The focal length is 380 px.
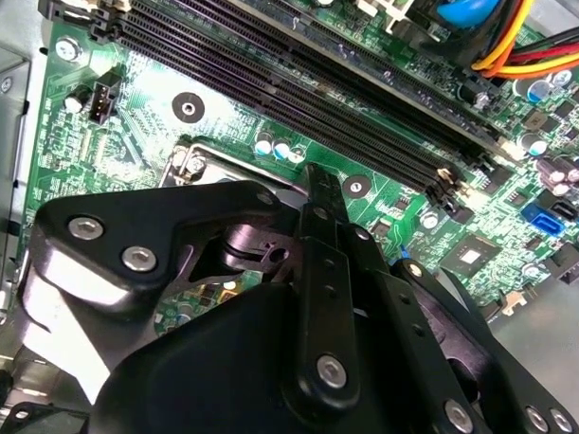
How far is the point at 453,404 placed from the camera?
0.222ft

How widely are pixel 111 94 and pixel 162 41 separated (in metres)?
0.027

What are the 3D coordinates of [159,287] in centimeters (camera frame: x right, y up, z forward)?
(-2.4, -1.3, 6.8)

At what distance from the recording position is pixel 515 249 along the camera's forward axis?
0.598 ft

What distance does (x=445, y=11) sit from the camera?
0.102 m

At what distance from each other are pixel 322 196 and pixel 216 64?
0.191ft

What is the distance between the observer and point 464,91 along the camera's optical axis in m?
0.134

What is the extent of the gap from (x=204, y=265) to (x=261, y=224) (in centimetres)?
2.0

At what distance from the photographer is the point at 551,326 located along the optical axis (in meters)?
0.202

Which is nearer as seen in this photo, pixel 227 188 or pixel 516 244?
pixel 227 188

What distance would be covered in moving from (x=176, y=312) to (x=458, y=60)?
17.7 centimetres

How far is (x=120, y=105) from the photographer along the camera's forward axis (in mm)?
139

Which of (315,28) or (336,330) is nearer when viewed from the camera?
(336,330)

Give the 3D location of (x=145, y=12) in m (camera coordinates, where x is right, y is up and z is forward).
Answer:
(-0.045, 0.064, 0.116)

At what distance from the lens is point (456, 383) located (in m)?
0.074

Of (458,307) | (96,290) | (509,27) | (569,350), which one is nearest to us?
(96,290)

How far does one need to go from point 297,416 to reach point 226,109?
4.34 inches

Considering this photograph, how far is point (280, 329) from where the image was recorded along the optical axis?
3.04 inches

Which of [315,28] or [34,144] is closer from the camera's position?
[315,28]

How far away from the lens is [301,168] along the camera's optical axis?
156mm

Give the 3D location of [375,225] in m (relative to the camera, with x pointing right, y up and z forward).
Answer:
(0.040, -0.004, 0.173)

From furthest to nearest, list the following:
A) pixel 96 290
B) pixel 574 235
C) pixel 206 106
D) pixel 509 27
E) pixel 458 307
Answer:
pixel 574 235, pixel 206 106, pixel 458 307, pixel 509 27, pixel 96 290

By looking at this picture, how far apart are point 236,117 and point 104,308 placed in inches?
3.70
